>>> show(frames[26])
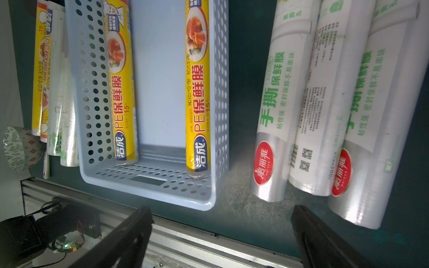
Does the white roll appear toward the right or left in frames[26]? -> Right.
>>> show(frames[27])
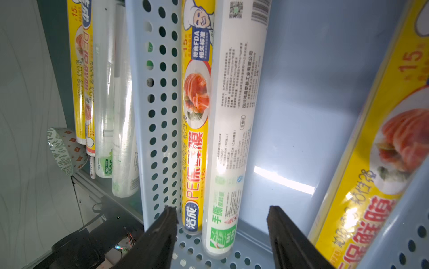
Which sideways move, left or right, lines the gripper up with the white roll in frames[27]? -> Left.
